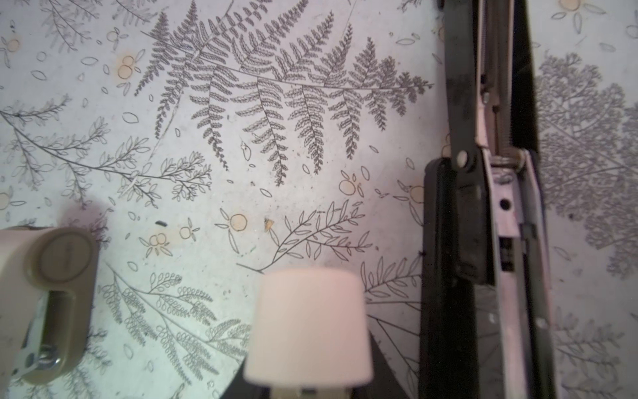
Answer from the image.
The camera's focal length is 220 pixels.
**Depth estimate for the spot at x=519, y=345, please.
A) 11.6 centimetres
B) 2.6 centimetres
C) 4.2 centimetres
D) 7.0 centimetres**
D

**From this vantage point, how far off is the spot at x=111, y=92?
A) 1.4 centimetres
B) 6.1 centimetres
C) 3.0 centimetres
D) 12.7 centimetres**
D

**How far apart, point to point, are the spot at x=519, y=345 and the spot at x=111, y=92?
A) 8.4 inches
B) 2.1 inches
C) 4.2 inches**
A

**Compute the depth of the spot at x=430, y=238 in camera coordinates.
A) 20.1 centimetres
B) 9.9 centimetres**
B

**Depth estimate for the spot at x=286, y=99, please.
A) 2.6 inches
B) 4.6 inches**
B

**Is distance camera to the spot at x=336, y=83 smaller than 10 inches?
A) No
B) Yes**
B

